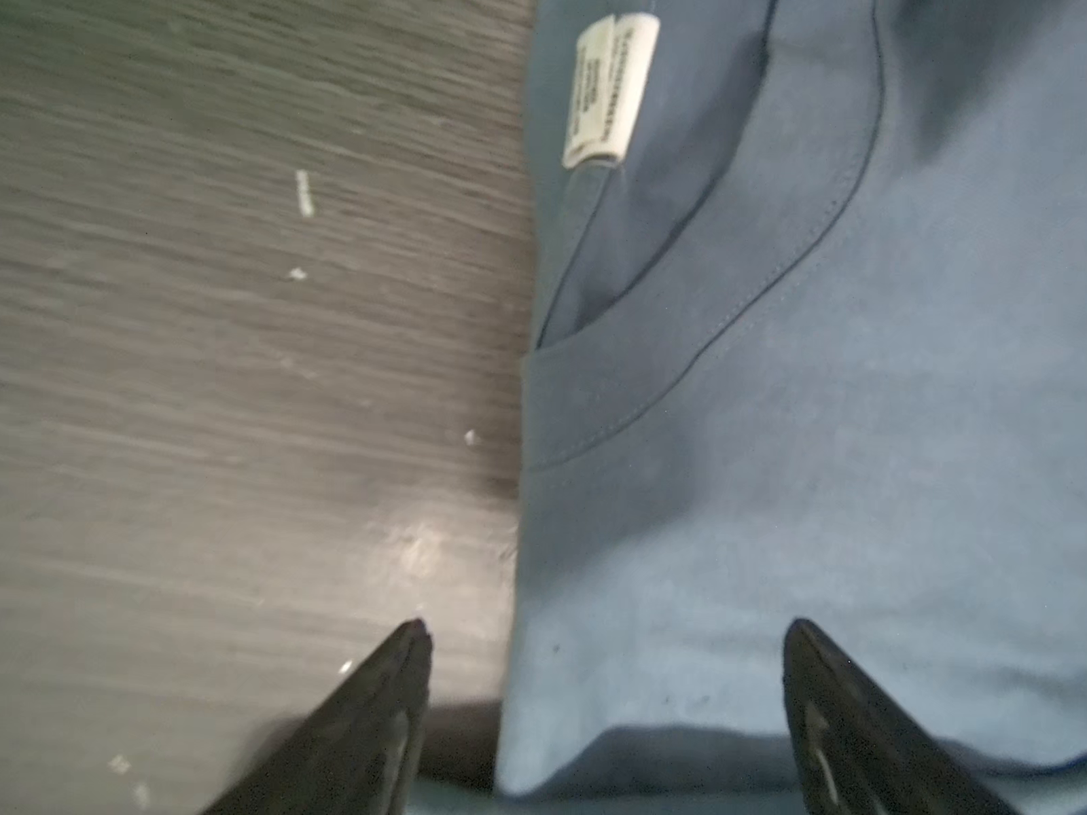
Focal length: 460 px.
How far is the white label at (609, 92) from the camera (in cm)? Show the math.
True span ≈ 1.7 cm
Endpoints: (572, 84), (642, 99)
Span in the image = √((642 − 572)² + (99 − 84)²) = 72 px
Distance from the camera = focal length × true span ÷ span in the image = 460 × 1.7 ÷ 72 = 10.9 cm
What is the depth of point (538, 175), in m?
0.111
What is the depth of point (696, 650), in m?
0.127
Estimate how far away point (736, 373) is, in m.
0.109
